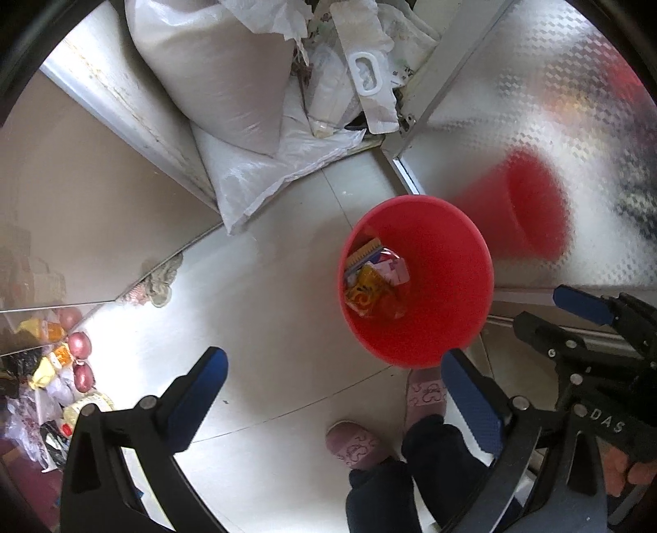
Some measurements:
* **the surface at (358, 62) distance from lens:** 25.9 cm
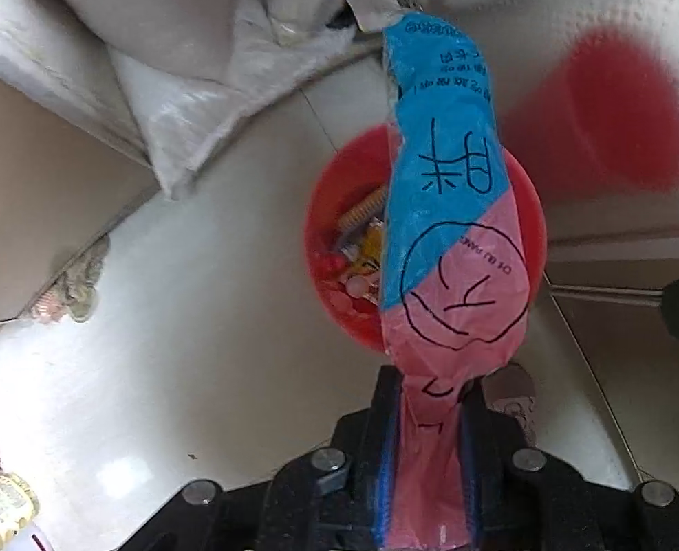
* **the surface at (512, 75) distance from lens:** 34.4 cm
